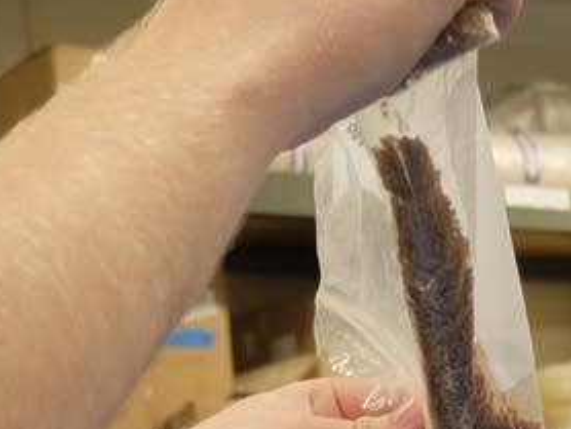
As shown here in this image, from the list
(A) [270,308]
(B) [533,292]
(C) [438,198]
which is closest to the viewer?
(C) [438,198]

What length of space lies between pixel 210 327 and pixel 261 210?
20 cm

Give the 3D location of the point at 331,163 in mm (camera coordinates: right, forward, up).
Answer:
(25, 956, 28)

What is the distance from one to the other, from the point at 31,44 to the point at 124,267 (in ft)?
7.99

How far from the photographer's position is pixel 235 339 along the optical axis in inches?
110

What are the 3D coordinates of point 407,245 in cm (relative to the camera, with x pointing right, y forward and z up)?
(6, 89, -2)

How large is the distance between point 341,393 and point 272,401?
0.18 feet

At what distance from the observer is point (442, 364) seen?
35.0 inches

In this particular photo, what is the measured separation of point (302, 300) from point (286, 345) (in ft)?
0.24

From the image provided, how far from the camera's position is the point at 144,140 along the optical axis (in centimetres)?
57

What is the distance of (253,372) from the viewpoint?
102 inches

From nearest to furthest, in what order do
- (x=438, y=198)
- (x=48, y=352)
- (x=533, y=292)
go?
(x=48, y=352) < (x=438, y=198) < (x=533, y=292)

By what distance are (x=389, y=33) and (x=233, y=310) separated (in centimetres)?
226

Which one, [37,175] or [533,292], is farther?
[533,292]

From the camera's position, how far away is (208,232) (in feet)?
1.91

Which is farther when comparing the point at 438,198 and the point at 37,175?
the point at 438,198

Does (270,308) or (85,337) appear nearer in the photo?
(85,337)

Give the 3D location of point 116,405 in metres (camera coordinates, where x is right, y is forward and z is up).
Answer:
(-0.05, 0.55, -0.06)

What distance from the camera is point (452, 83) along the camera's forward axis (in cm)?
88

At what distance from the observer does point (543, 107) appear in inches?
120

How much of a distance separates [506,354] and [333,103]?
29 centimetres

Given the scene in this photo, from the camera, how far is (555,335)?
11.3 ft

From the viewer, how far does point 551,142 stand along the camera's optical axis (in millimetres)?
2922
